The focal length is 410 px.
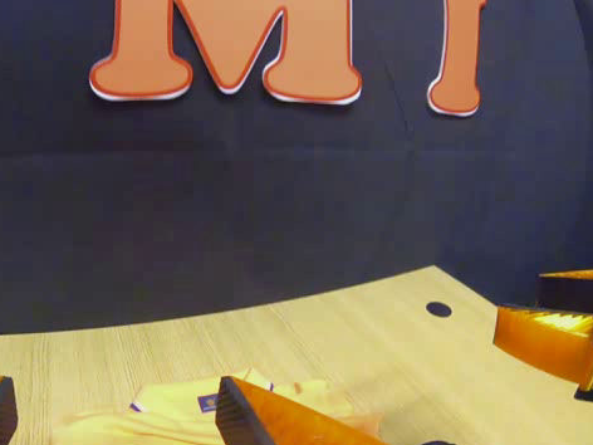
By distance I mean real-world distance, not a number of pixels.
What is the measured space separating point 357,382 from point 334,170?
0.344 meters

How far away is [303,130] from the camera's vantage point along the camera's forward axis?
53.0 cm

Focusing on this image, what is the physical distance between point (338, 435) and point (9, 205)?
0.445m

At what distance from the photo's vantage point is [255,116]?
1.583 feet

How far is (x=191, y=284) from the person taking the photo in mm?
566

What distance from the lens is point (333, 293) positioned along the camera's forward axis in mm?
772

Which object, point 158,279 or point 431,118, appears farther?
point 431,118

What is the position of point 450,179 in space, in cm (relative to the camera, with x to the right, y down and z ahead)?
(30.5, -8.7, 73.1)

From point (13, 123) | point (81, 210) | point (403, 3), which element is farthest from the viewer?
point (403, 3)

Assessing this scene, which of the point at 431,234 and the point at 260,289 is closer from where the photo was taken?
the point at 260,289

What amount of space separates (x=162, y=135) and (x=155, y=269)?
0.213m

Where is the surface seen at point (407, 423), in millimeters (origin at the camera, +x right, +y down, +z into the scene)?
(185, 292, 479)

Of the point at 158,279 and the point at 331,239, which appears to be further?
the point at 331,239

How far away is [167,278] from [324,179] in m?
0.278

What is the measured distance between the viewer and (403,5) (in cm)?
52.5

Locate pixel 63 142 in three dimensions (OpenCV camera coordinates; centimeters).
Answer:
(-24.8, -10.3, 37.6)

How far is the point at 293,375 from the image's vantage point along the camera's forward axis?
0.548 meters

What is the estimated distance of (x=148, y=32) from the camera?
0.361 meters

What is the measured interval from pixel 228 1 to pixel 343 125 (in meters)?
0.247

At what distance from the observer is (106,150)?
40.8 cm

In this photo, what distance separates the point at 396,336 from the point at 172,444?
42.1 cm

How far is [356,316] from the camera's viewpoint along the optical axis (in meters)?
0.709

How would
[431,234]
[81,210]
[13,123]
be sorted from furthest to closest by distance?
1. [431,234]
2. [81,210]
3. [13,123]
